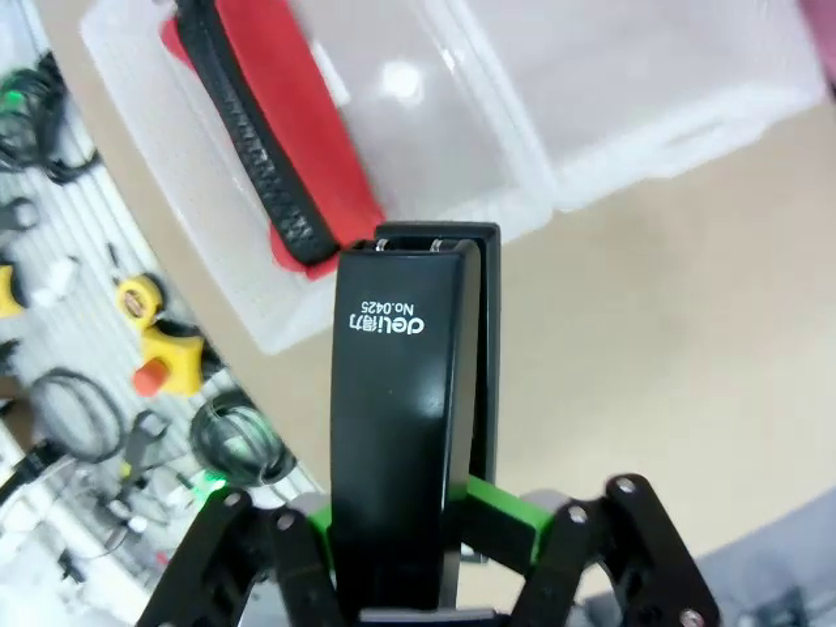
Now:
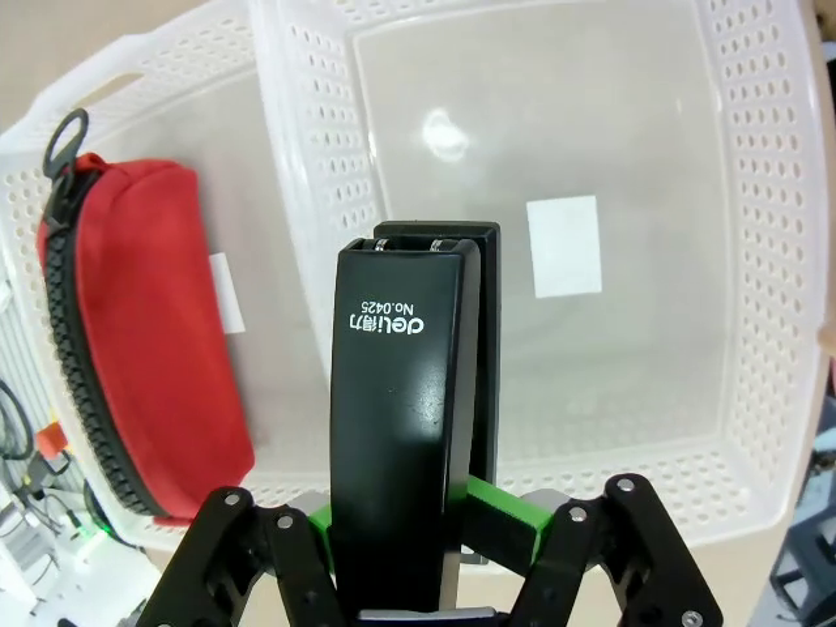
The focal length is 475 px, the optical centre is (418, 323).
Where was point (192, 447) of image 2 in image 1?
[336, 179]
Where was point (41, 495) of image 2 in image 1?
[144, 482]
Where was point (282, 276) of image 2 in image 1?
[374, 43]
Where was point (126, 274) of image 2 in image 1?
[256, 37]
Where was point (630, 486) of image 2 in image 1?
on the gripper
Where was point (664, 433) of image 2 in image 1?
[709, 86]
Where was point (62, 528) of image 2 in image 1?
[172, 505]
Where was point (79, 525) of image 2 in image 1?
[192, 488]
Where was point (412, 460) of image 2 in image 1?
on the gripper
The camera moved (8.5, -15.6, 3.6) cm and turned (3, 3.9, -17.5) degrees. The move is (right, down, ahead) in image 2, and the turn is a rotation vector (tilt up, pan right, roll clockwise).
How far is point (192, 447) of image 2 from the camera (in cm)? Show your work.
In image 1: (336, 179)
Lens distortion: too large to triangulate
Estimated depth: about 24.0 cm
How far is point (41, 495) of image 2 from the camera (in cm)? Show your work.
In image 1: (144, 482)
Lens distortion: too large to triangulate
Estimated depth: about 60.6 cm
